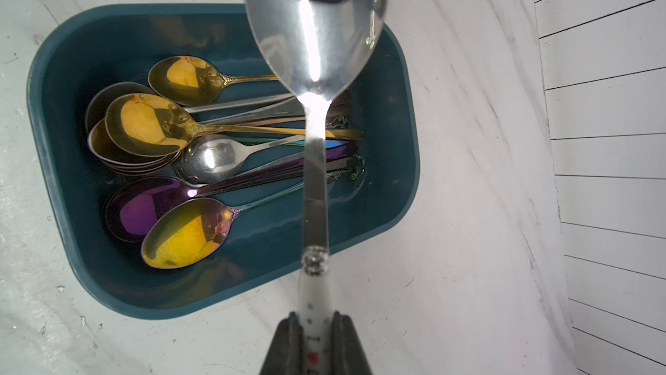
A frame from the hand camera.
I need the distance from the fingertips to the box @ (45, 142). A rough figure will do. Around 15 cm to the box @ (45, 142).
